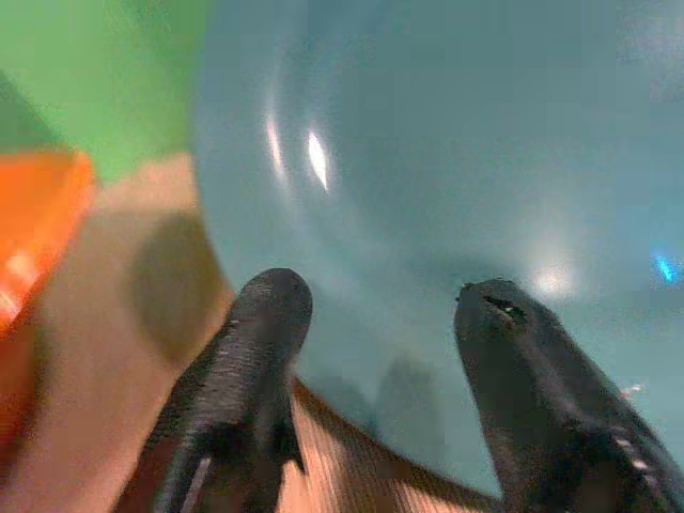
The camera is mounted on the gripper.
Less than 10 inches from the camera: is that where the teal plate at [449, 160] is? Reply YES or NO. Answer: YES
Which sits in front relative to the camera, pixel [62, 329] or pixel [268, 453]? Answer: pixel [268, 453]
I'd like the distance from the camera to pixel [328, 205]. No need to be exact. Answer: 6 inches
